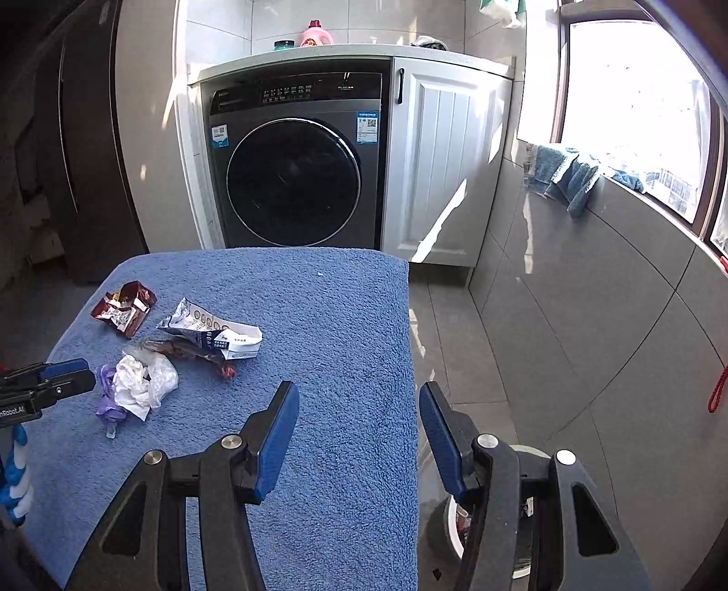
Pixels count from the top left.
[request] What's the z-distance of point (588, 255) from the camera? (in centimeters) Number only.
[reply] 42.2
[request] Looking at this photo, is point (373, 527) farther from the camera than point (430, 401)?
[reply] Yes
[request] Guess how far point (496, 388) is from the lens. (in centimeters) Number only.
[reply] 79.6
